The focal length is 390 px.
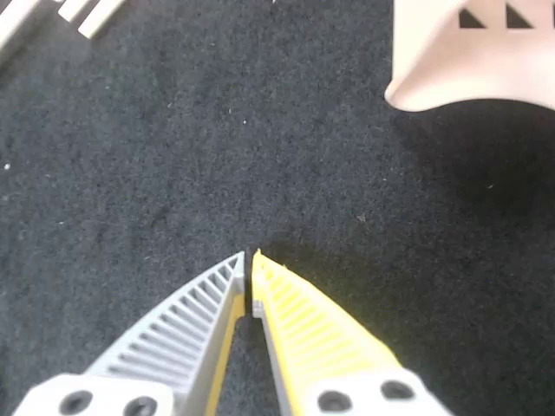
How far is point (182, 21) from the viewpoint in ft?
0.526

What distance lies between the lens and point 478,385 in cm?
13.8

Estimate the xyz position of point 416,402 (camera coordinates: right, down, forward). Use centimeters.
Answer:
(2.6, 3.6, 7.2)

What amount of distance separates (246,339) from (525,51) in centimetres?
14.7

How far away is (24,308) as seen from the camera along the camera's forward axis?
0.487 feet

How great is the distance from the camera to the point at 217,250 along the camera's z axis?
0.148m

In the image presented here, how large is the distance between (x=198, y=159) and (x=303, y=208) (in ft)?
0.148

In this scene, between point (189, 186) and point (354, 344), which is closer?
point (354, 344)

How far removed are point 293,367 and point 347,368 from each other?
1.1cm

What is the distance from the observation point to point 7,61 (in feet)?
0.528

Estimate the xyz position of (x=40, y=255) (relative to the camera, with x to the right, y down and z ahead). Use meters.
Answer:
(-0.091, 0.018, 0.151)

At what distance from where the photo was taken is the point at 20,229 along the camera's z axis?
15.3 centimetres

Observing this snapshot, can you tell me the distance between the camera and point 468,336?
14.0 centimetres

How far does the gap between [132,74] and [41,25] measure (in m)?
0.045

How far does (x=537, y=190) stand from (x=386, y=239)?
0.190ft

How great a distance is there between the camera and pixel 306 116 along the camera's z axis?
0.504ft

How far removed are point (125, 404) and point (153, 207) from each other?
90mm

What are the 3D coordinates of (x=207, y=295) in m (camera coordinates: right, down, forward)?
(-0.020, 0.025, 0.112)

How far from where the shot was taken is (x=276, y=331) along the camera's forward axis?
0.098m
